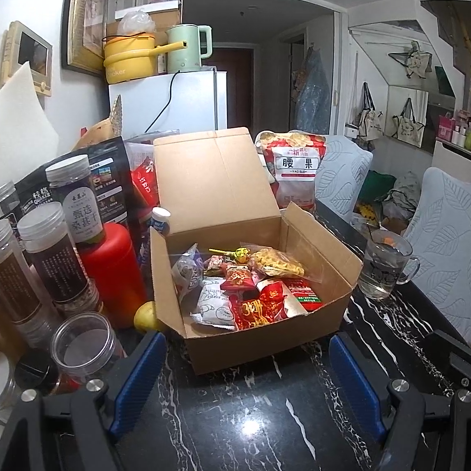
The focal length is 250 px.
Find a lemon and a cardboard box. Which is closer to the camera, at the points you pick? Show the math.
Lemon: at (144, 318), depth: about 33.9 cm
Cardboard box: at (215, 190), depth: about 48.6 cm
Comparison: 33.9 < 48.6
Answer: lemon
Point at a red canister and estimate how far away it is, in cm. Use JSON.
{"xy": [110, 264], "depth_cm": 30.6}
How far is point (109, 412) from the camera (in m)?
0.07
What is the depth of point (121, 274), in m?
0.33
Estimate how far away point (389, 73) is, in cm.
155.0
